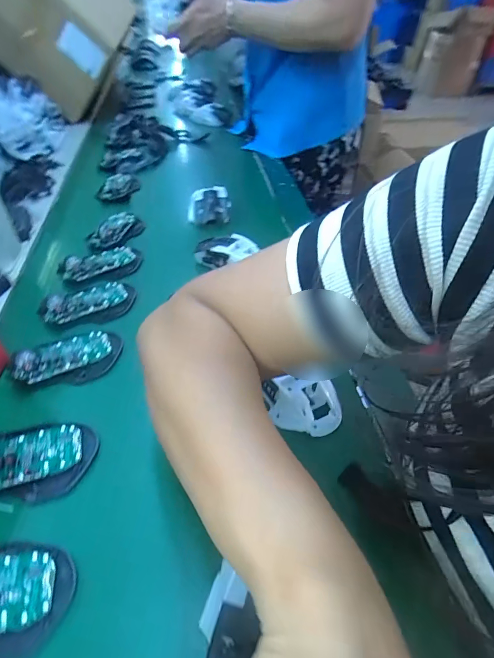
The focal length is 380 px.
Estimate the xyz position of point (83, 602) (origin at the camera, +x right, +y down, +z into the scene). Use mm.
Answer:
(-116, 194, 240)

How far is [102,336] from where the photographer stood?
418mm

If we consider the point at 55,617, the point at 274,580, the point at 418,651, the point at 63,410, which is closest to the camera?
the point at 274,580

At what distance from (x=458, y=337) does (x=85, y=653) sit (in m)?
0.30

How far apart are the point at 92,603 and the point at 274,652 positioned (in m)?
0.19

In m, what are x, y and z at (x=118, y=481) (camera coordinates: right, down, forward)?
(-0.114, 0.135, 0.312)

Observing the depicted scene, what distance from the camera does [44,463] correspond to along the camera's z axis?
0.30 meters

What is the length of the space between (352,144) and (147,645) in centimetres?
96.3

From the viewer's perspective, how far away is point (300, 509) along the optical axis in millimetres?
161

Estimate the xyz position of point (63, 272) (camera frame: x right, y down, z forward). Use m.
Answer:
(-0.252, -0.074, 0.504)

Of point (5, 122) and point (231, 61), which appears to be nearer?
point (5, 122)

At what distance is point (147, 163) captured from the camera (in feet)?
2.67

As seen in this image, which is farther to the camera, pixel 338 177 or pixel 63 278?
pixel 338 177

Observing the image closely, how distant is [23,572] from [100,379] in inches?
7.28

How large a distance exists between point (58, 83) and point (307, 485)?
1.19 m

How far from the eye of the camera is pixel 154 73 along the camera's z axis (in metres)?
1.56

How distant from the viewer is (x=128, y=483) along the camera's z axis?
1.029ft

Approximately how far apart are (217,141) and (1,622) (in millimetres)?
983

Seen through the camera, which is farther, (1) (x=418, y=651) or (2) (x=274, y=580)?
(1) (x=418, y=651)

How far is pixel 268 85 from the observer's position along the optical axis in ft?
2.79

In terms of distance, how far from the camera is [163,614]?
0.812ft

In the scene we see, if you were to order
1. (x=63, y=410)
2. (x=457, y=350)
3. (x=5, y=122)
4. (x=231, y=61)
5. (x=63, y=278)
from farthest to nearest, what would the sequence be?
(x=231, y=61) → (x=5, y=122) → (x=63, y=278) → (x=63, y=410) → (x=457, y=350)

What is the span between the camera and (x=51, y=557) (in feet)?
0.81
